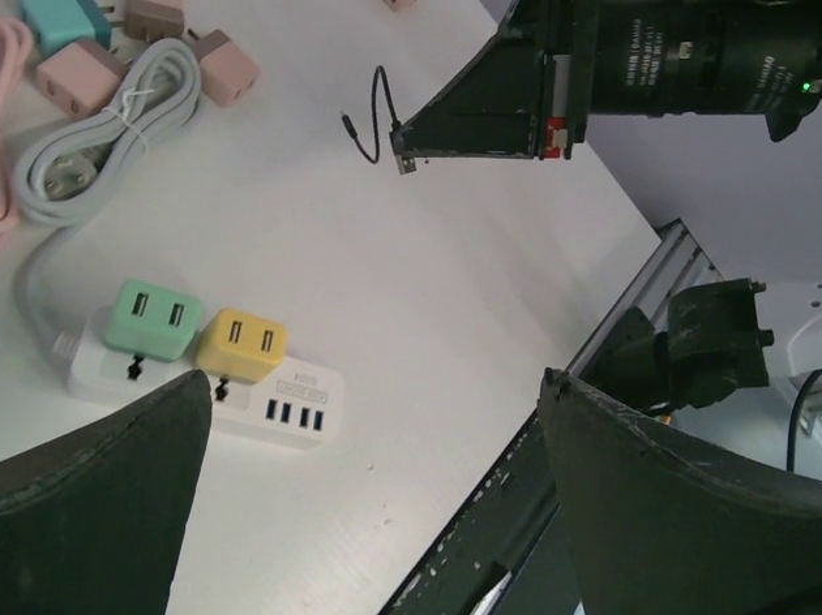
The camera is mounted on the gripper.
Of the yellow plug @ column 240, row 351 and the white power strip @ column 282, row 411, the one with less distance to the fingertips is the yellow plug.
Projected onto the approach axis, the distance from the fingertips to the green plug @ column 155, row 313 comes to 0.10 m.
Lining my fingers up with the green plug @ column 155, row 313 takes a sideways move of 0.11 m left.
